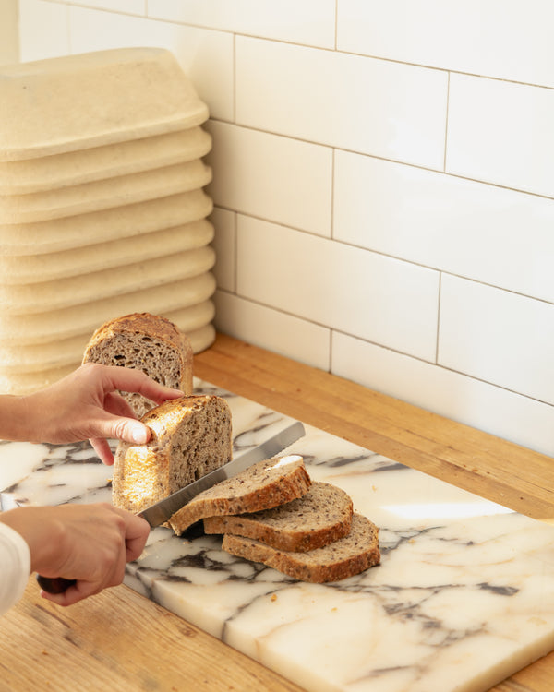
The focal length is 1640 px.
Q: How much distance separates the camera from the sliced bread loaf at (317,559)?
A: around 1.43 m
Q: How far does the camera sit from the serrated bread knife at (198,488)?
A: around 1.51 m
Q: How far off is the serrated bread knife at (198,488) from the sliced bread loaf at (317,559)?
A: around 0.15 m
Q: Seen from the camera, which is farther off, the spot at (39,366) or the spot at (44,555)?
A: the spot at (39,366)
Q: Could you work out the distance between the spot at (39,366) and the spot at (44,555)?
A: around 0.51 m
